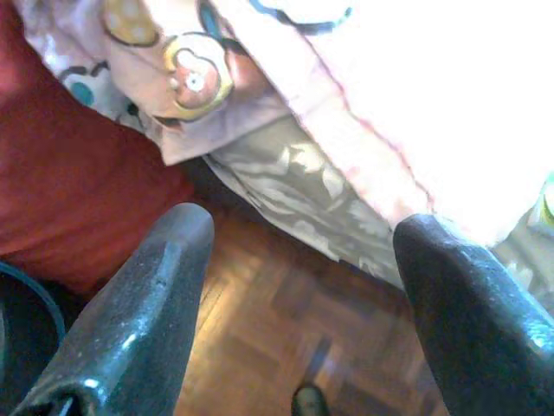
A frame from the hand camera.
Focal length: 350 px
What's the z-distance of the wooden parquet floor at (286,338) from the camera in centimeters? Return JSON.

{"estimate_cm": 70.9}

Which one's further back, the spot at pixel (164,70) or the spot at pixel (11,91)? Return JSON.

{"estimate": "spot at pixel (11,91)"}

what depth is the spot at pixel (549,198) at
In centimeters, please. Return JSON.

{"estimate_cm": 31.8}

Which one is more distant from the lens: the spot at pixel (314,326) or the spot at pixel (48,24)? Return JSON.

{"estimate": "spot at pixel (314,326)"}

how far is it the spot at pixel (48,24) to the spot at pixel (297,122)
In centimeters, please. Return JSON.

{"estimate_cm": 28.4}

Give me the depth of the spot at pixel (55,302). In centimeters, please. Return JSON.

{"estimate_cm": 51.7}

